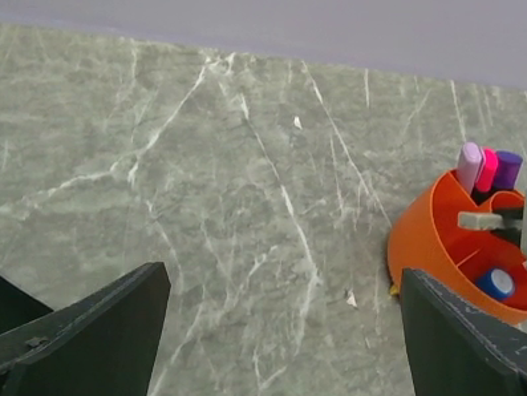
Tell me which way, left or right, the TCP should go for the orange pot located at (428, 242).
right
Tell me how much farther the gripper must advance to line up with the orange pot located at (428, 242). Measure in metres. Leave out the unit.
0.184
